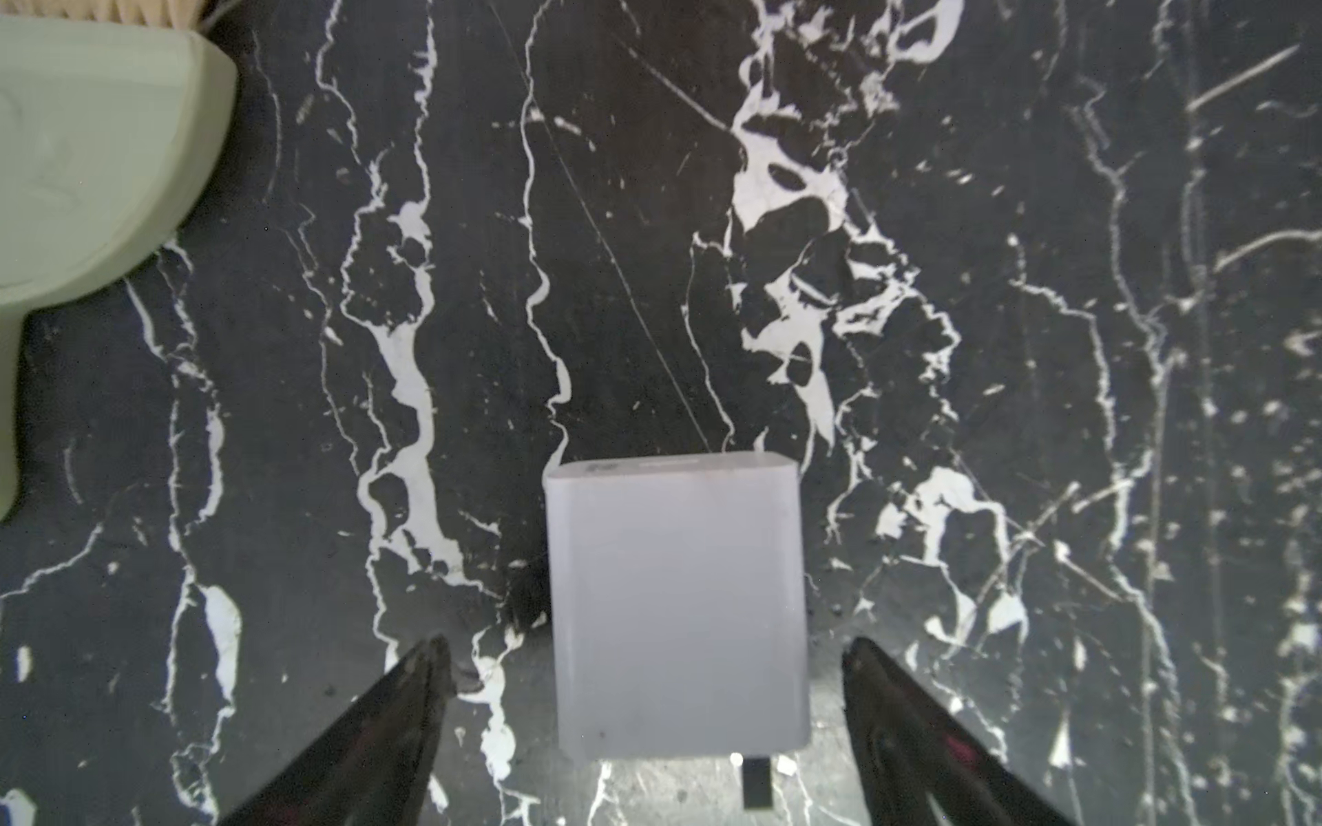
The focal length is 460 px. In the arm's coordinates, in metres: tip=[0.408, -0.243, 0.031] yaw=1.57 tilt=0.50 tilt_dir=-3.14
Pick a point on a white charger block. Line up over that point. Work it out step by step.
White charger block: at (676, 607)
Spot straight below the gripper: (647, 664)
Error right in the picture ≈ 0.006 m
Error up in the picture ≈ 0.013 m
Picture right, in the arm's axes = (cos(yaw), sin(yaw)) = (cos(1.57), sin(1.57)) = (0.001, 1.000)
Picture up, in the arm's axes = (-sin(yaw), cos(yaw)) = (-1.000, 0.001)
Move = error right × picture right + error up × picture up = 0.006 × (0.001, 1.000) + 0.013 × (-1.000, 0.001) = (-0.013, 0.006) m
Target = tip + move = (0.408, -0.243) + (-0.013, 0.006) = (0.395, -0.237) m
Distance to move = √((-0.013)² + 0.006²) = 0.014 m
Lined up to begin with (within 0.02 m)? 0.014 < 0.02, so yes
